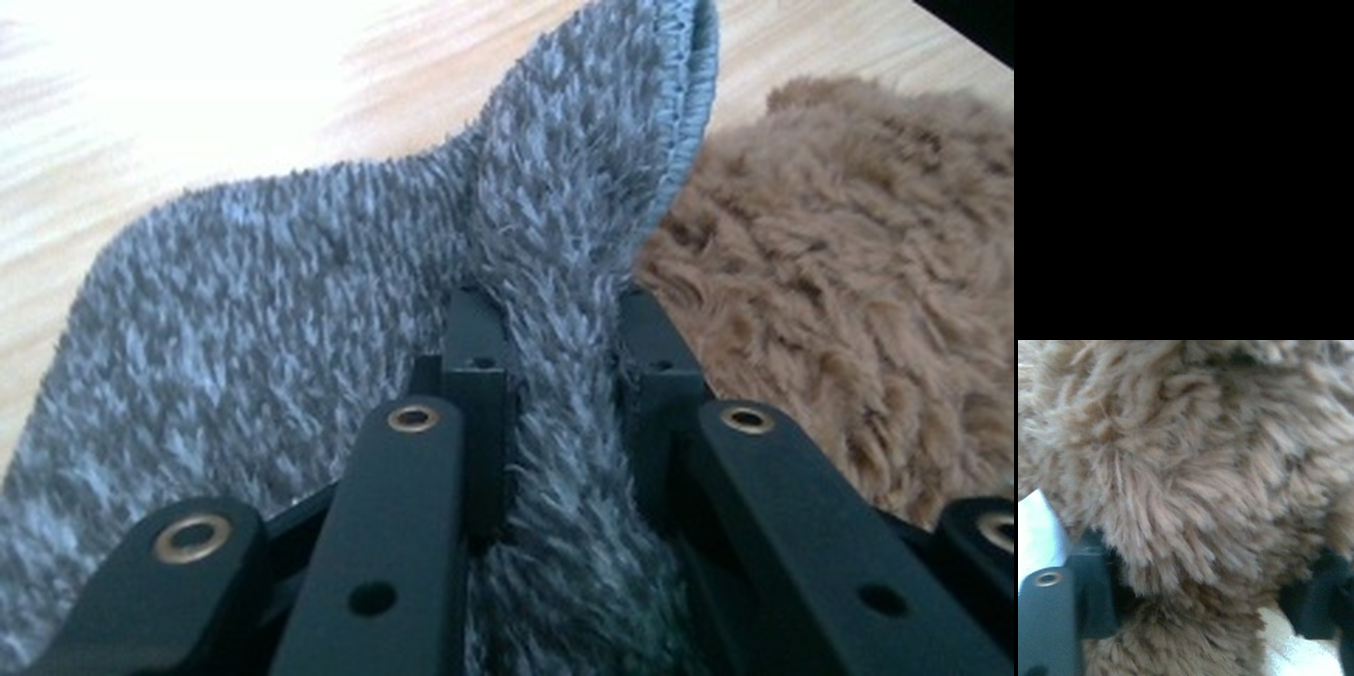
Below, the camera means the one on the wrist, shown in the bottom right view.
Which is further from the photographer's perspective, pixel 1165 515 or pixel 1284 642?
pixel 1284 642

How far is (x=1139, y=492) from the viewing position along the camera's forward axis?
7.1 cm

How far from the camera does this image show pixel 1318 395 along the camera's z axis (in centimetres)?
6.6

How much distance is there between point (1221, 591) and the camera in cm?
7.6

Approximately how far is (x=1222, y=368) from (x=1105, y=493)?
3.9cm

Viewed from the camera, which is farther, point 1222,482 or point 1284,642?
point 1284,642

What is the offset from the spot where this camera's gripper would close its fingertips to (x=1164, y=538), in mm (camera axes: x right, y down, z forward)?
(-8, 0, -43)

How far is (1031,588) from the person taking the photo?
2.53 inches

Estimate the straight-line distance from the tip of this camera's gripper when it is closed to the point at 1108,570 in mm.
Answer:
44

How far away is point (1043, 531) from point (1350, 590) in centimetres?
8.1

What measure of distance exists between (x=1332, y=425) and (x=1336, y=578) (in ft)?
0.115

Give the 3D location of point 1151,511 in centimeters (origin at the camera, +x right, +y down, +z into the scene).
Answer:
(-0.8, 0.1, 7.0)

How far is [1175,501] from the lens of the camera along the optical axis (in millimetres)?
70

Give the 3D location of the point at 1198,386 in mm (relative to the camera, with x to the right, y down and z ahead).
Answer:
(3, -27, 68)

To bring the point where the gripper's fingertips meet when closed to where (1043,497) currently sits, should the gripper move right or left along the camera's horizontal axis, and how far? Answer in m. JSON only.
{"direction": "left", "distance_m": 0.044}

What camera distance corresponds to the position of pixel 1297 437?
0.220 feet

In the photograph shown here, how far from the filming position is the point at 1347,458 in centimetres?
6.7

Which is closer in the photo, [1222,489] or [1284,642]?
[1222,489]

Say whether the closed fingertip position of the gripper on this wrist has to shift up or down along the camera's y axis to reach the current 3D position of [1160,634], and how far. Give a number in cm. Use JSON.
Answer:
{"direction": "down", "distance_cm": 2.7}

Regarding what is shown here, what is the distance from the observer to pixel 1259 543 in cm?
7.1

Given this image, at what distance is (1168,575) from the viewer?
0.237 feet

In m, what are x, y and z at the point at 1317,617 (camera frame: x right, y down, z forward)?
(0.033, 0.028, 0.078)

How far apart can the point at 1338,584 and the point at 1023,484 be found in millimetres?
90

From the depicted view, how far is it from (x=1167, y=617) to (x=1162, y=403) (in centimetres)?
5.4
